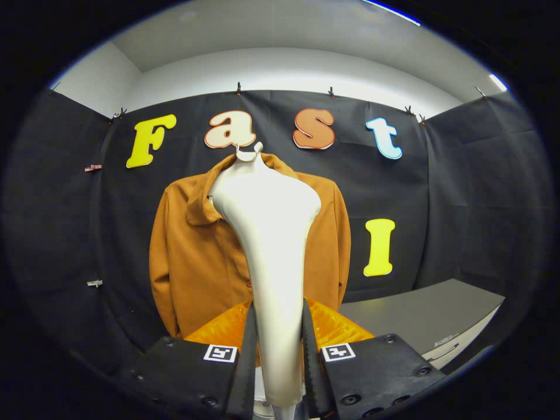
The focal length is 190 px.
1. Is the white garment steamer at pixel (269, 250) in excess of 0.05 metres from the lens?
yes
2. Of the two, the brown jacket at pixel (197, 256) and pixel (283, 342), which one is farther back?
the brown jacket at pixel (197, 256)
3. Is pixel (312, 280) in front of pixel (370, 225), as seen from the camera?
yes
4. depth of the grey tabletop at pixel (422, 318)
around 0.291 metres
5. please estimate depth for pixel (200, 247)
around 0.332 metres
6. Looking at this photo, what's the depth of pixel (192, 268)?
around 0.322 metres
7. how far away is pixel (311, 293) from the camera in this shot
around 0.339 metres
